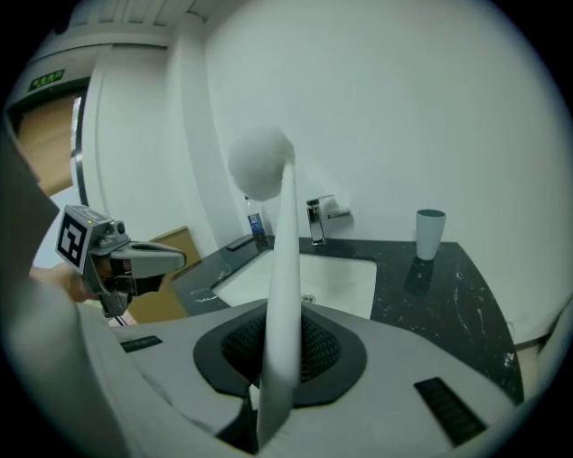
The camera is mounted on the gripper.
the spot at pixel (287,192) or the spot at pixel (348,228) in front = spot at pixel (287,192)
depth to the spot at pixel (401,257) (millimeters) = 364
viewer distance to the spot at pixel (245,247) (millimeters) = 723
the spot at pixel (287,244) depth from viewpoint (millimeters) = 111
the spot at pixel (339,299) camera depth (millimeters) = 325
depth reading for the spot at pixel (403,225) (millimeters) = 415
